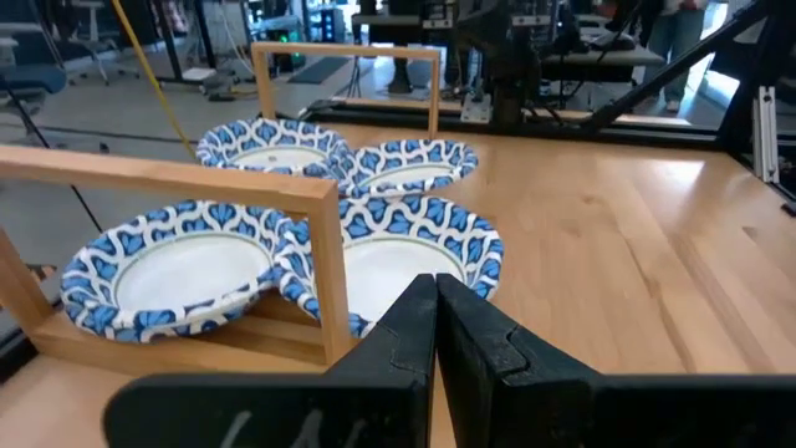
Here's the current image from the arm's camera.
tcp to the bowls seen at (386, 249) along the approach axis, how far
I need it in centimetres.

26.2 cm

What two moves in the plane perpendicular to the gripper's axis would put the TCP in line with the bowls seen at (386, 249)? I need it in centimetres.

left 2.6 cm, down 9.6 cm

